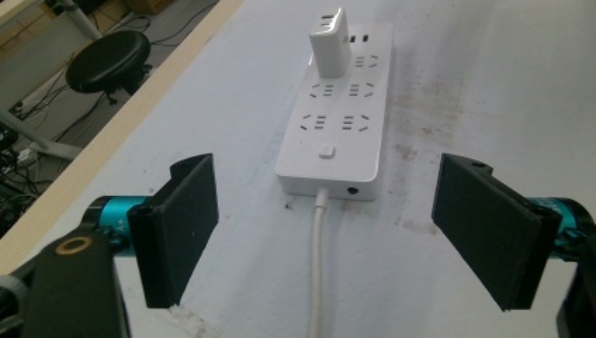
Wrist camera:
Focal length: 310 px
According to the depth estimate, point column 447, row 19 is 14.5 inches from the camera.
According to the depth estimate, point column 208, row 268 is 10.0 inches from the camera.
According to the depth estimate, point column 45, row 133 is 66.0 inches from the camera.
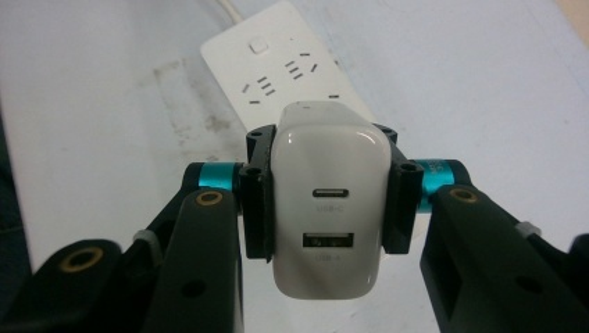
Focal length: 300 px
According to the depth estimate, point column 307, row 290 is 3.8 inches from the camera.
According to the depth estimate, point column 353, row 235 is 3.6 inches from the camera.
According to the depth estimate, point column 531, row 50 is 10.4 inches from the camera.
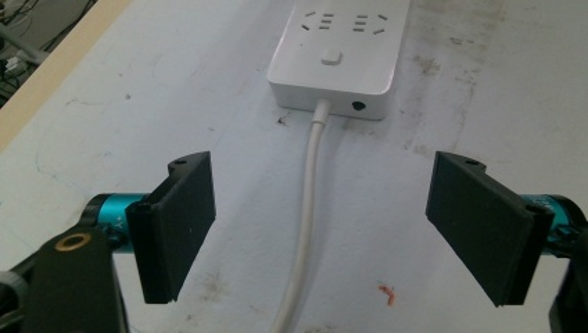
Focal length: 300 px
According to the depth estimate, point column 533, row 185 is 6.9 inches from the camera.
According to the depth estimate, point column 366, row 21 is 8.4 inches from the camera.
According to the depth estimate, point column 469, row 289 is 6.3 inches from the camera.
